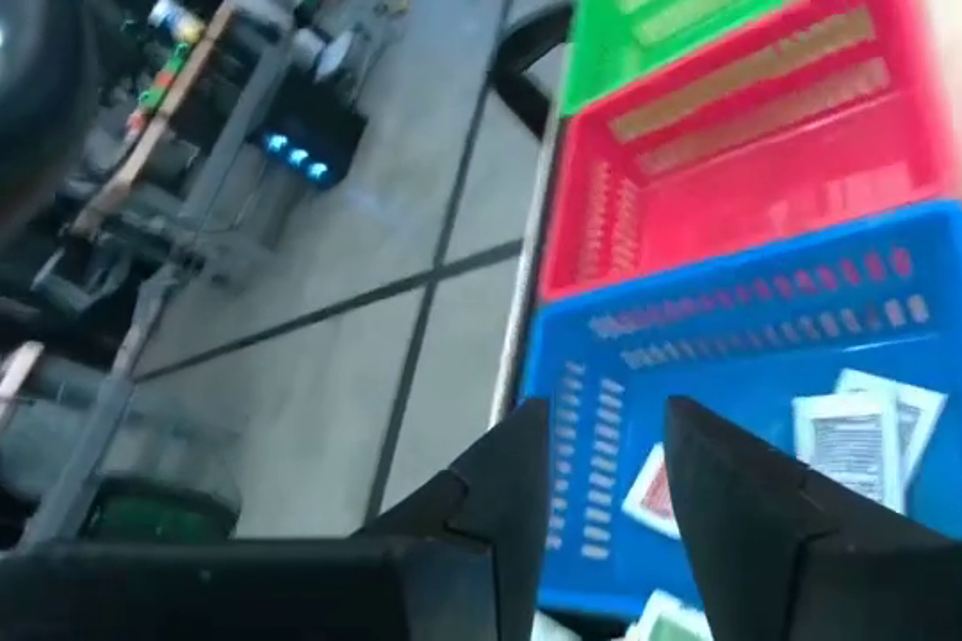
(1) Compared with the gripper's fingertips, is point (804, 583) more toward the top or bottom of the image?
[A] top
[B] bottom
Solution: [B] bottom
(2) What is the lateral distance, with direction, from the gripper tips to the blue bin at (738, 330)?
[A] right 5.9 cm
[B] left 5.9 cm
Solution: [A] right 5.9 cm
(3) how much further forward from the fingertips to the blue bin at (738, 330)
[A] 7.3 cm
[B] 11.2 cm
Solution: [B] 11.2 cm
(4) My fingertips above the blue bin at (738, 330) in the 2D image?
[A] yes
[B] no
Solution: [B] no
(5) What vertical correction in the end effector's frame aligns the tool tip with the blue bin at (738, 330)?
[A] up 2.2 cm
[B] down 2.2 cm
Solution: [B] down 2.2 cm
